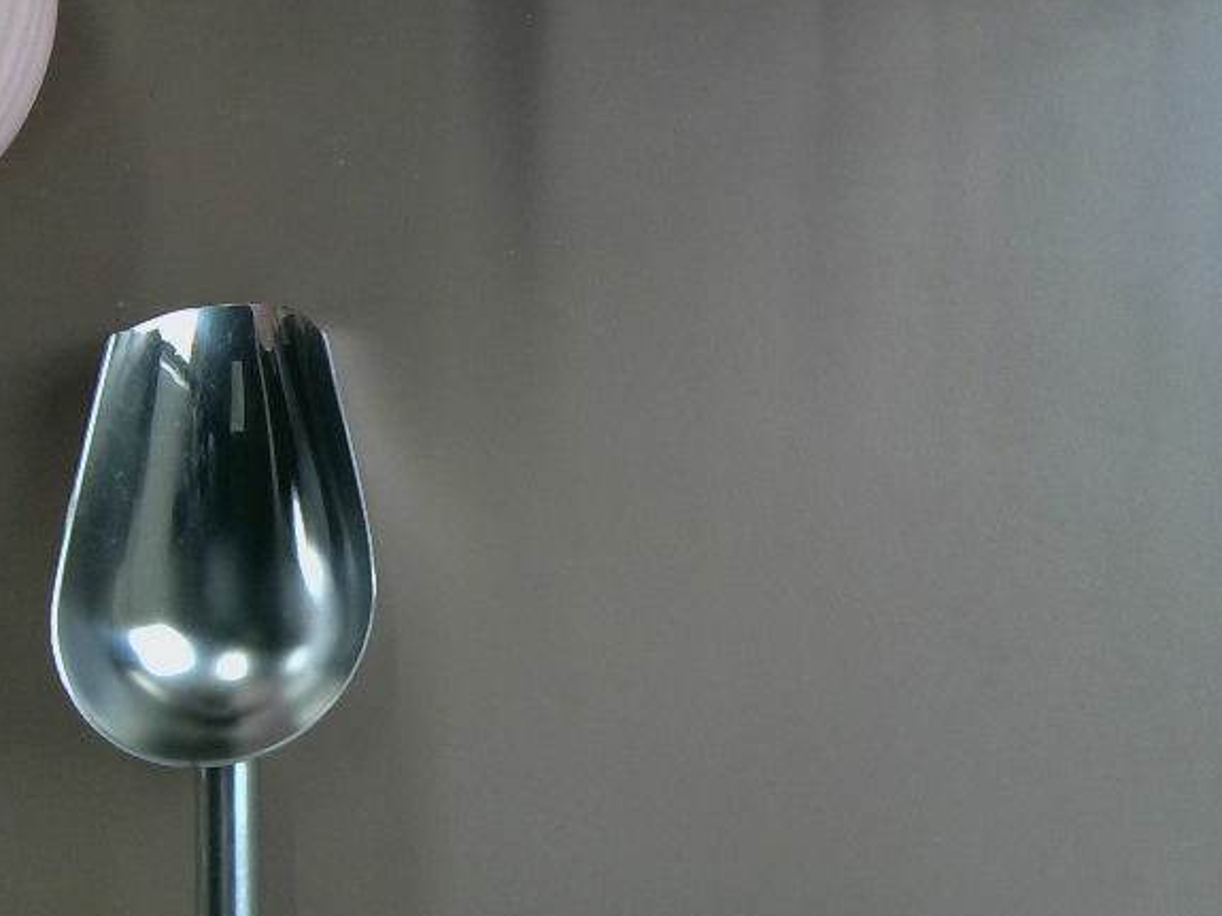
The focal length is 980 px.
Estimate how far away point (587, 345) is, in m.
0.360
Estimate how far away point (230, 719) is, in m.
0.313
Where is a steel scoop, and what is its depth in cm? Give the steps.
Pixel: (209, 528)
Edge pixels: (53, 584), (366, 644)
Apparent size = sqrt((366 - 53)^2 + (644 - 584)^2) = 319 px
Actual size: about 9.9 cm
Depth = focal length * actual size / apparent size = 980 * 9.9 / 319 = 30.4 cm
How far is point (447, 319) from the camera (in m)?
0.355
